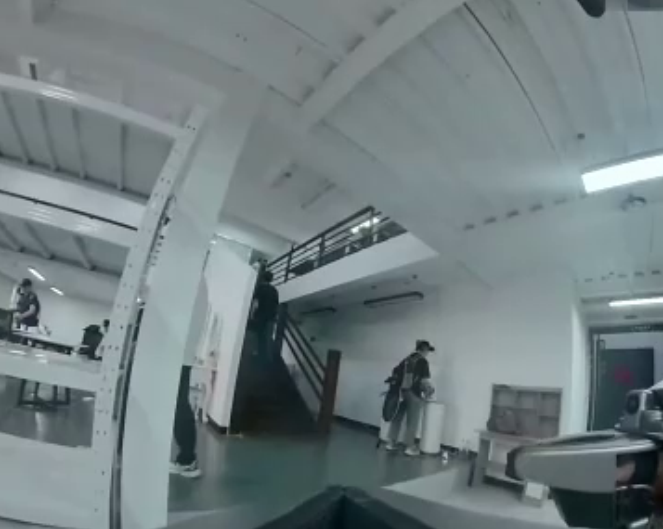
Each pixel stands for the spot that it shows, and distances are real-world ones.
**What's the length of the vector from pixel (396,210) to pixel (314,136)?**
Around 0.93 m

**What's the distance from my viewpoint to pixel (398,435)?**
Around 3.22 m

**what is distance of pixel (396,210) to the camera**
Around 2.50 m

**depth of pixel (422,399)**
Around 3.22 m

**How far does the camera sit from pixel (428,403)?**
Around 3.26 m

